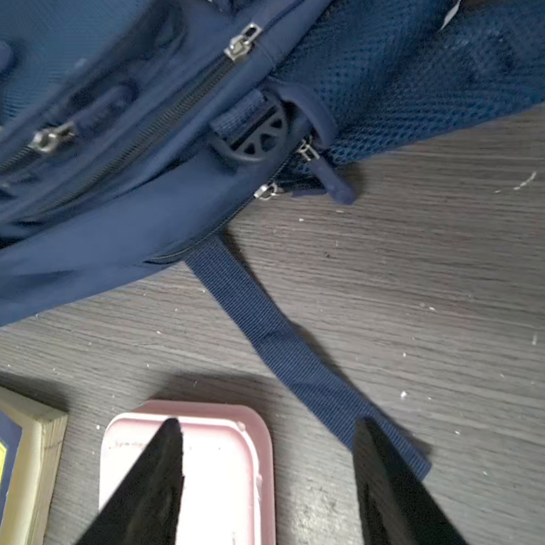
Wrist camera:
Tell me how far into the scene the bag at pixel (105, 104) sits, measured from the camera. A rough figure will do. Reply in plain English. I'd say 16 centimetres.
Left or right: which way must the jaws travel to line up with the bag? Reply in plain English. Left, I think.
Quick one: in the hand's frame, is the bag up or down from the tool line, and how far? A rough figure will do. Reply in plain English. That's 6 centimetres up, gripper frame.
